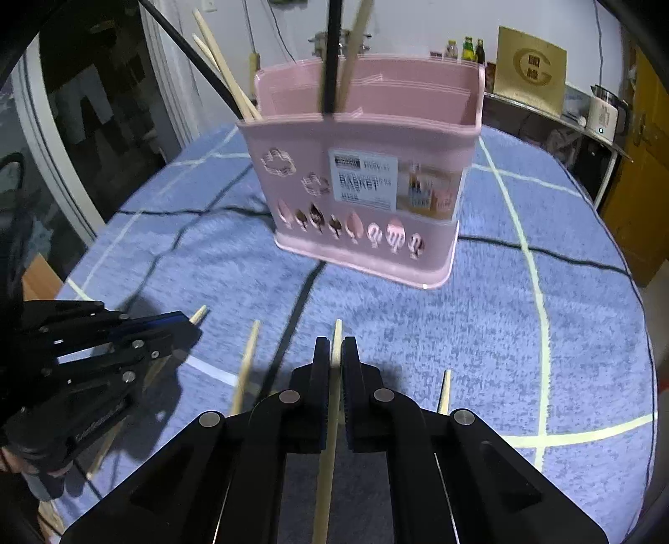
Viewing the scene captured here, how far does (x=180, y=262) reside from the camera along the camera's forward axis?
8.35 inches

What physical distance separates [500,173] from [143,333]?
393 mm

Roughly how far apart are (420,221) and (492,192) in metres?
0.170

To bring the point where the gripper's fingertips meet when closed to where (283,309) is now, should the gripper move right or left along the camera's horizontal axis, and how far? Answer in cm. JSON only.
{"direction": "left", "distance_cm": 3.4}

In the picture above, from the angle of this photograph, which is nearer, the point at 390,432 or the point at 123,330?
the point at 390,432

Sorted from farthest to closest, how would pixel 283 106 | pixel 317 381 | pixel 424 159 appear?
pixel 283 106
pixel 424 159
pixel 317 381

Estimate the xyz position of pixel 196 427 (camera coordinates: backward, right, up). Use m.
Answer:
(-0.055, -0.037, -0.040)

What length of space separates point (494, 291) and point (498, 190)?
15.3 centimetres

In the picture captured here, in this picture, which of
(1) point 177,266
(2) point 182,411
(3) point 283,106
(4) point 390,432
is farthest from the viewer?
(1) point 177,266

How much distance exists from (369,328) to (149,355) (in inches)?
5.23

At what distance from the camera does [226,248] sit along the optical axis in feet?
0.705

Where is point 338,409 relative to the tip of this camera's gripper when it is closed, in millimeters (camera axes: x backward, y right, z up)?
(11, 2, -28)

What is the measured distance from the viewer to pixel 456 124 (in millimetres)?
118

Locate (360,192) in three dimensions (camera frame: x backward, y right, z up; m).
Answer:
(-0.139, 0.016, 0.050)

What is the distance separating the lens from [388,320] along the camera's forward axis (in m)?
0.155

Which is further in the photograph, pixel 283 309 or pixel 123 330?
pixel 283 309

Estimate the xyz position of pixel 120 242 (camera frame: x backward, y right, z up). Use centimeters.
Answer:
(-26.7, -29.9, 5.4)

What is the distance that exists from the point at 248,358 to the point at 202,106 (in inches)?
46.01

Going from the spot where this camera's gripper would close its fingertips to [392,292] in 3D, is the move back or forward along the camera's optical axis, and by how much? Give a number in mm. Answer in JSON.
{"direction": "forward", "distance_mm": 38}

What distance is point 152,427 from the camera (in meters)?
0.122

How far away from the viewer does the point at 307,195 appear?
0.159m

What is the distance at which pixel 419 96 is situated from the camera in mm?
115

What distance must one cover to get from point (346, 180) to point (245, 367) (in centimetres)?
12.6

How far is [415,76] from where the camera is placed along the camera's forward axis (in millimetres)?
137

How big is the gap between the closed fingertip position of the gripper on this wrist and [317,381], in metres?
0.048

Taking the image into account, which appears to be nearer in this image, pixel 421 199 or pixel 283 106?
pixel 421 199

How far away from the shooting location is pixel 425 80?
0.135 meters
